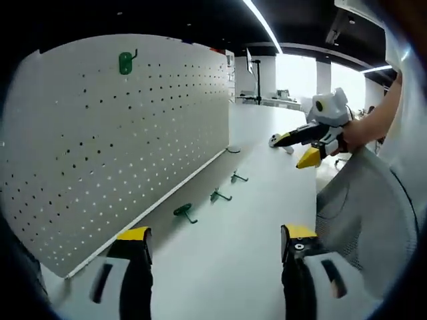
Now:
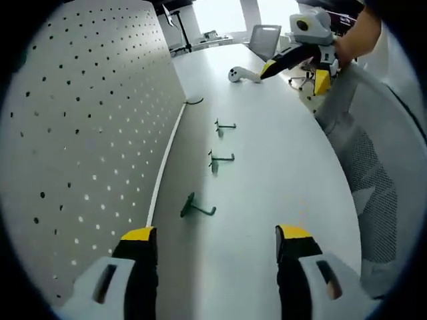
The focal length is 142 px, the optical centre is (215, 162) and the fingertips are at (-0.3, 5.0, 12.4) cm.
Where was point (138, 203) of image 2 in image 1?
[147, 196]
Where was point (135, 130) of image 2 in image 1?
[170, 153]
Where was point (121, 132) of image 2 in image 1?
[160, 150]
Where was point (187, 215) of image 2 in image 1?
[178, 216]
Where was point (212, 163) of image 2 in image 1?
[213, 195]
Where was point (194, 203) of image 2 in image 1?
[187, 211]
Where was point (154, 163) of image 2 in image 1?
[172, 181]
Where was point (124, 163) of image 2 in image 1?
[152, 169]
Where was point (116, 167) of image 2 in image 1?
[145, 167]
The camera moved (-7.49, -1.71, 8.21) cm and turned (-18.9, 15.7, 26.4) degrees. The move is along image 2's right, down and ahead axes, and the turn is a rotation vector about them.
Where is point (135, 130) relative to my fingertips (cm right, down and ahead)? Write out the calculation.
In image 1: (170, 153)
Lens distortion: too large to triangulate
Depth: about 19.5 cm
Right of the camera: about -12.8 cm
Down from the camera: about -5.2 cm
Offset = (right, down, depth) - fingertips = (-12.8, -5.2, 19.5) - (-0.3, 5.0, 12.4) = (-12.5, -10.2, 7.1) cm
Between the fingers? no
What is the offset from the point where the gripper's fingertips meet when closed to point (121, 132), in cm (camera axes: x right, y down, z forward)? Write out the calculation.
In image 1: (160, 150)
Lens distortion: too large to triangulate
Depth: about 16.5 cm
Right of the camera: about -13.2 cm
Down from the camera: about -4.3 cm
Offset = (right, down, depth) - fingertips = (-13.2, -4.3, 16.5) - (-0.3, 5.0, 12.4) = (-12.9, -9.3, 4.1) cm
Between the fingers? no
